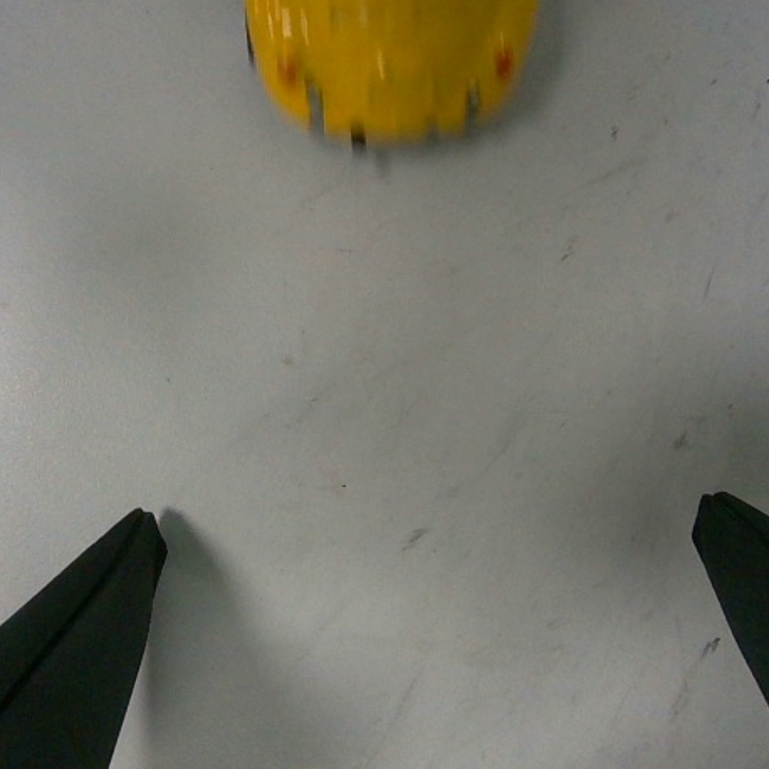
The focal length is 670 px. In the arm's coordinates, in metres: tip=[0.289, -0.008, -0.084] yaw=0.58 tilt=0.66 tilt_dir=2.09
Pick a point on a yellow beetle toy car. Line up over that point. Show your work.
Yellow beetle toy car: pixel (392, 39)
Spot straight below the gripper: (389, 520)
Offset right in the image ≈ -0.003 m
Offset up in the image ≈ 0.067 m
Image right, in the arm's axes = (cos(yaw), sin(yaw)) = (cos(0.58), sin(0.58)) = (0.836, 0.548)
Image up, in the arm's axes = (-sin(yaw), cos(yaw)) = (-0.548, 0.836)
Move = offset right · image right + offset up · image up = -0.003 · (0.836, 0.548) + 0.067 · (-0.548, 0.836) = (-0.039, 0.054) m
Goal = tip + move = (0.289, -0.008) + (-0.039, 0.054) = (0.250, 0.046) m
Length of the move = √((-0.039)² + 0.054²) = 0.067 m
Lined up before moving (within 0.02 m)? 0.067 ≥ 0.02, so no
